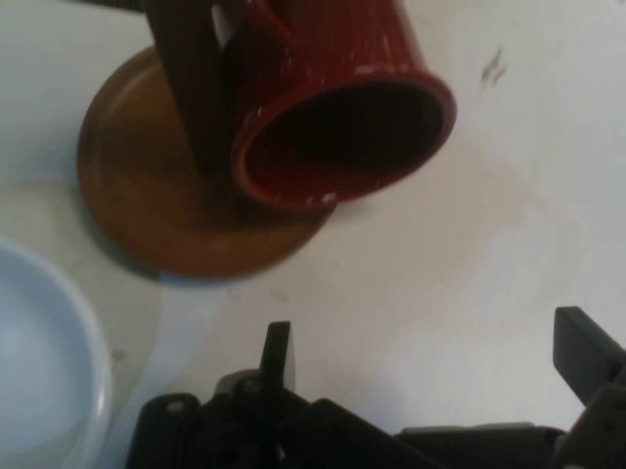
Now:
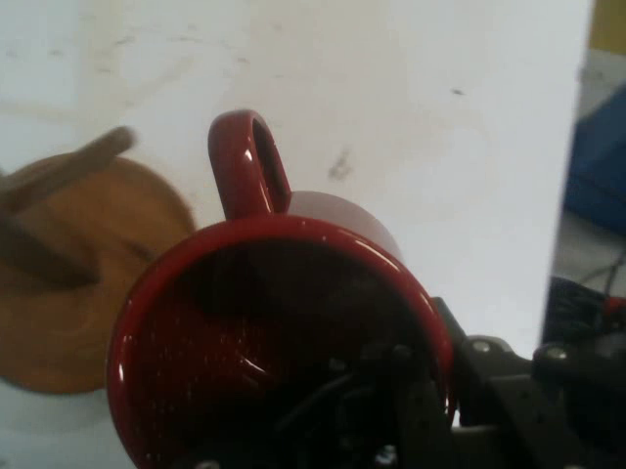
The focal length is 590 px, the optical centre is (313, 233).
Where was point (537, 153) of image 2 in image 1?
out of view
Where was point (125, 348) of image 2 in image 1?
moved
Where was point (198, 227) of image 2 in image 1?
hidden
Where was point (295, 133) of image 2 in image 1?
[446, 34]
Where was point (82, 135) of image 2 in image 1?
hidden
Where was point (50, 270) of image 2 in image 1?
[201, 119]
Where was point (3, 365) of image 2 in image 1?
[126, 245]
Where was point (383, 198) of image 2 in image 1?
[545, 107]
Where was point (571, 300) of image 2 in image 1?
out of view
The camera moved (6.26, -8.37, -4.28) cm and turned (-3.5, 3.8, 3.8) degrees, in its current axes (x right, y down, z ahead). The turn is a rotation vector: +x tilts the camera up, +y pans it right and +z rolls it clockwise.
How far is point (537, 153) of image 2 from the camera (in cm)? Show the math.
Match in image 1: out of view, so can't triangulate
Depth by eye ≈ 42.8 cm
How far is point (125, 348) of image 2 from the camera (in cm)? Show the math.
Match in image 1: it moved, so can't triangulate
Depth by eye ≈ 15.2 cm
